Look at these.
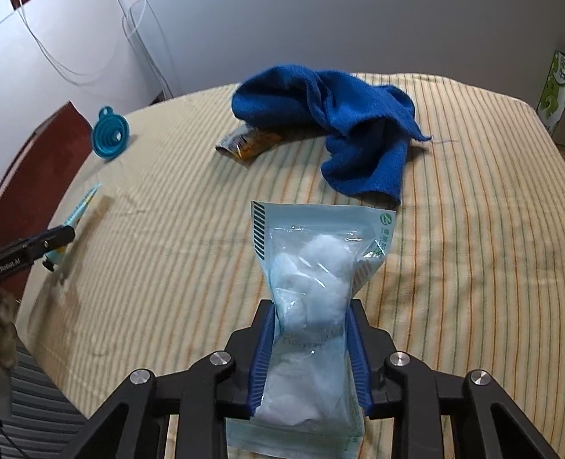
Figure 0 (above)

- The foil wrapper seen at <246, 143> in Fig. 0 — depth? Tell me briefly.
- 221 millimetres, roughly.
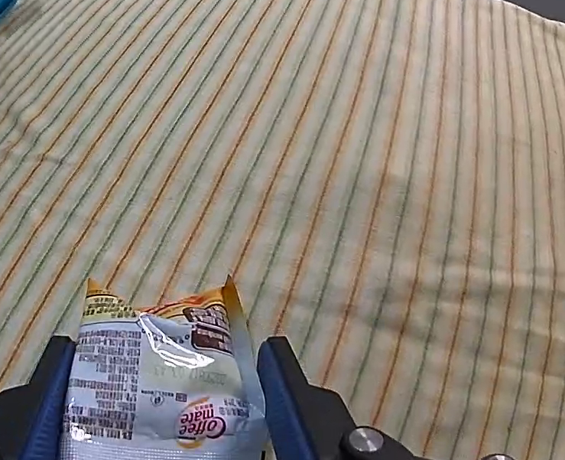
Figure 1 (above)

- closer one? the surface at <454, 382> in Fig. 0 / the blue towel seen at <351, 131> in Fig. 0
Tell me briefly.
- That's the surface at <454, 382> in Fig. 0.
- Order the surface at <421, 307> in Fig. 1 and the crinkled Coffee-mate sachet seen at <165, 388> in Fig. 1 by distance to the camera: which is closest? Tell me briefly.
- The nearer one is the crinkled Coffee-mate sachet seen at <165, 388> in Fig. 1.
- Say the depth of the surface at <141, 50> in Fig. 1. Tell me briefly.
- Around 211 millimetres.
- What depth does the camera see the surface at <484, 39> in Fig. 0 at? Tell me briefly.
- It's roughly 383 millimetres from the lens.
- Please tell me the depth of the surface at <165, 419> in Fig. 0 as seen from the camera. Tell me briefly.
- It's about 63 millimetres away.
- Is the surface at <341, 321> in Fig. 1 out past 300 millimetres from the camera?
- no
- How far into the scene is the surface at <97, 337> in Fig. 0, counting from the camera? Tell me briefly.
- Roughly 176 millimetres.
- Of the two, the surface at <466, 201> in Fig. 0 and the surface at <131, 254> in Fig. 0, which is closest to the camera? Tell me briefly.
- Looks like the surface at <466, 201> in Fig. 0.
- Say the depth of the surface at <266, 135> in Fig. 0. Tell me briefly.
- Maybe 223 millimetres.
